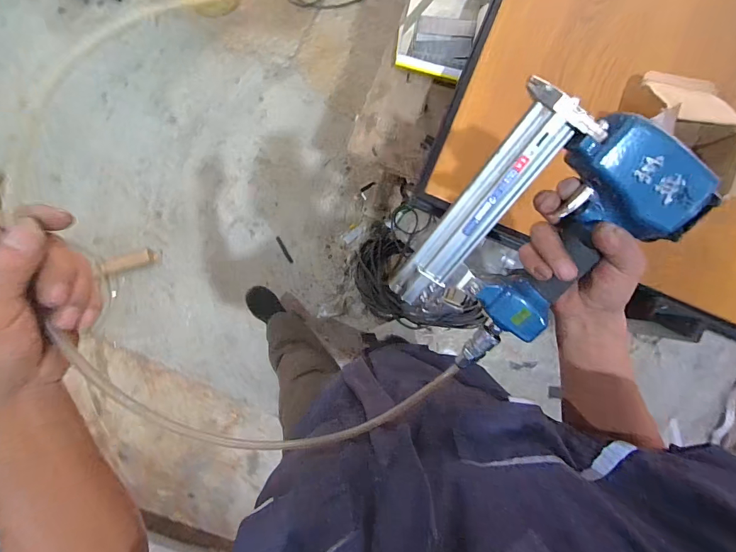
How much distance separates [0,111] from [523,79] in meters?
1.963

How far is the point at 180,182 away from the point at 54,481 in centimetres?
141.0

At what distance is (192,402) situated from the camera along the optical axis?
4.764 ft

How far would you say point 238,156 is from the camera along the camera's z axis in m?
1.501

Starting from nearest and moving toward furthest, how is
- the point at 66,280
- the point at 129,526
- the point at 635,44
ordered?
the point at 66,280 → the point at 129,526 → the point at 635,44

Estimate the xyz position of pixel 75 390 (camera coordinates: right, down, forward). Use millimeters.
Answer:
(-1191, 464, 1494)

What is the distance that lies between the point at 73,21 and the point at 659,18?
1.933 metres

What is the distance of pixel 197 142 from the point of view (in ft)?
4.892

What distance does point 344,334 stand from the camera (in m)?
1.491

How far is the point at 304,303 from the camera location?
1.481 meters

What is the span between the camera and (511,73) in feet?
1.756

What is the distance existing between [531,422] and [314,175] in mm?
1344

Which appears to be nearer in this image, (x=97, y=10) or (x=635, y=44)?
(x=635, y=44)

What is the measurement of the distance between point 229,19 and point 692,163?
1.829m

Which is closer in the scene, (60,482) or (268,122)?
(60,482)

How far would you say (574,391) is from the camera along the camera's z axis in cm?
39.5

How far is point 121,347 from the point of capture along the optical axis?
1.457 m

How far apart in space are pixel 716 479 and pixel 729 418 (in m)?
1.877

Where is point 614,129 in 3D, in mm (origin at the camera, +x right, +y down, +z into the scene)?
(183, -109, 272)

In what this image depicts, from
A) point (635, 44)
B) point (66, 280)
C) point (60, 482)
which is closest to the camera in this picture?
point (66, 280)

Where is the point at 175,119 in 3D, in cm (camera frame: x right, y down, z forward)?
(-77.8, -63.1, 148.3)

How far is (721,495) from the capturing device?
0.772ft

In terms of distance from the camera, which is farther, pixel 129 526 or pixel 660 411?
pixel 660 411
